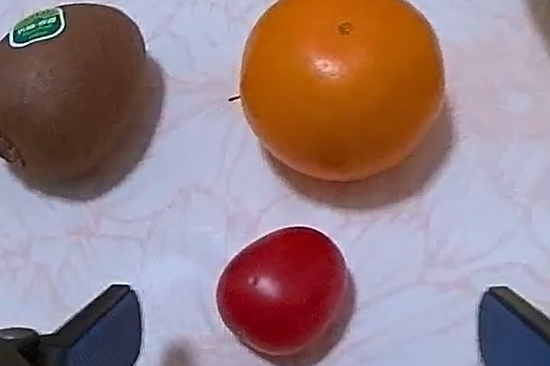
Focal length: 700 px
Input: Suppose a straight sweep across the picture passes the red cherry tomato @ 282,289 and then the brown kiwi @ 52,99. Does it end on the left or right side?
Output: left
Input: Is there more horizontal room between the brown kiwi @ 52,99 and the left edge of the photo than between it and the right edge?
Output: no
